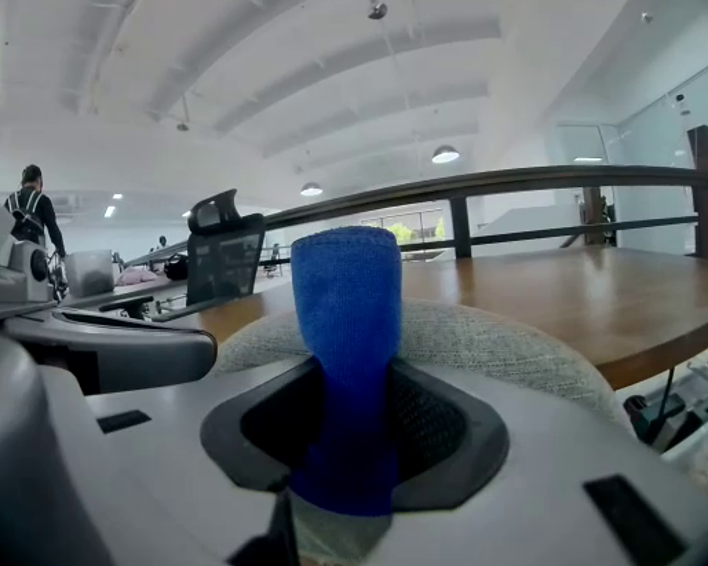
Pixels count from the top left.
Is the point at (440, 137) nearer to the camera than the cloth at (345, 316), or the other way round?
the cloth at (345, 316)
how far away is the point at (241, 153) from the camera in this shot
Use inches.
153.7 in
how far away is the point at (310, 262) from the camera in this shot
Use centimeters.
9.6 cm
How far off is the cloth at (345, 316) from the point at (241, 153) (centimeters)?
547.8 cm
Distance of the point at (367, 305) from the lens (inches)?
3.7 in
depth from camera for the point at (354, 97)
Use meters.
2.941 m
